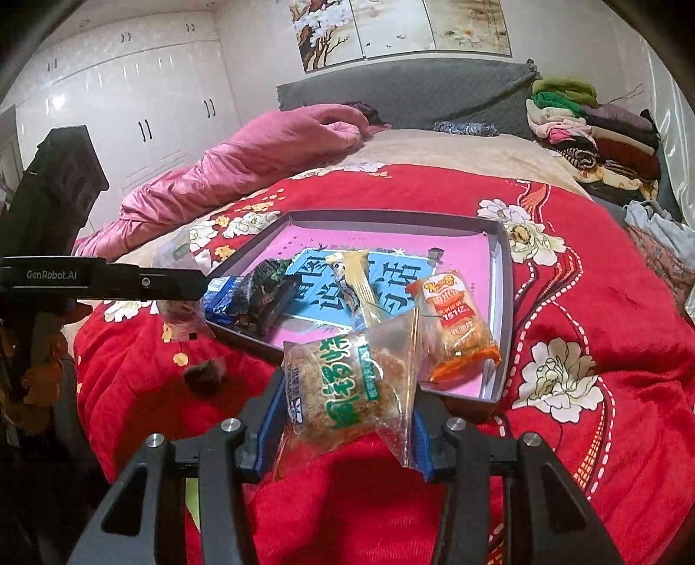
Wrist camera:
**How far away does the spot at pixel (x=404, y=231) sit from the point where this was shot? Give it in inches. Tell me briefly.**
About 12.6 inches.

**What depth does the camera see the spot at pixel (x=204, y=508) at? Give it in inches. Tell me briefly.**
Depth: 1.6 inches.

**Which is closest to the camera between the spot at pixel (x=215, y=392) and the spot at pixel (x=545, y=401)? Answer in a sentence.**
The spot at pixel (x=545, y=401) is nearer the lens.

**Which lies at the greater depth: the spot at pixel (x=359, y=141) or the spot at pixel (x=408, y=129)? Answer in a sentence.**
The spot at pixel (x=408, y=129) is farther.

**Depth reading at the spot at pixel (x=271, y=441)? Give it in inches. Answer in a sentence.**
It's about 3.1 inches away.

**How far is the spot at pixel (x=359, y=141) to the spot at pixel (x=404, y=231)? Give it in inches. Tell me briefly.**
Straight line: 40.6 inches.

